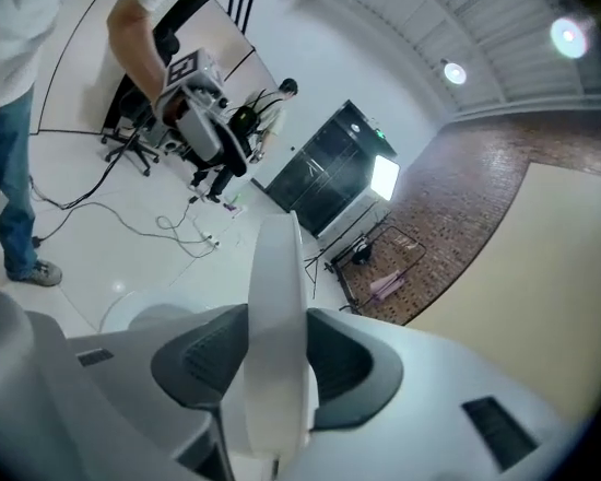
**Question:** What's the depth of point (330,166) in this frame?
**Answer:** Roughly 386.5 centimetres.

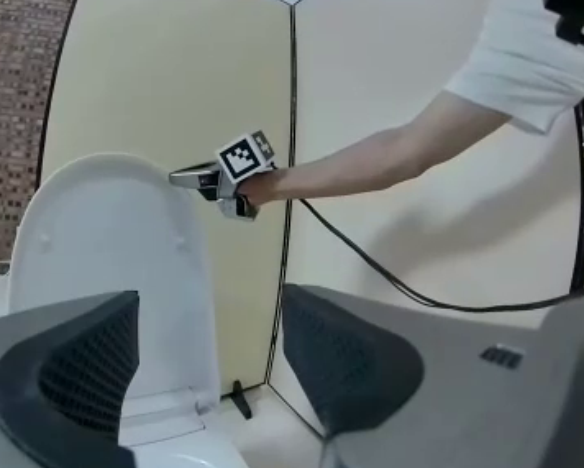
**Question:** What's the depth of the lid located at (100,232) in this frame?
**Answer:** Roughly 34.4 centimetres.

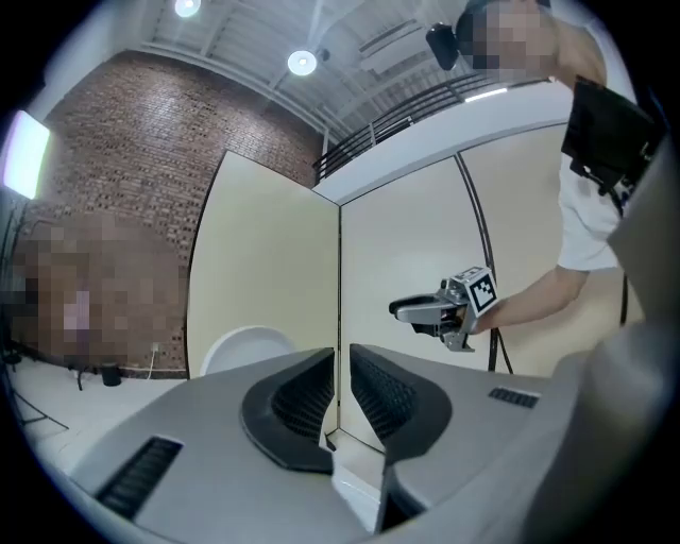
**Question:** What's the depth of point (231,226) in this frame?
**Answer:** Roughly 63.7 centimetres.

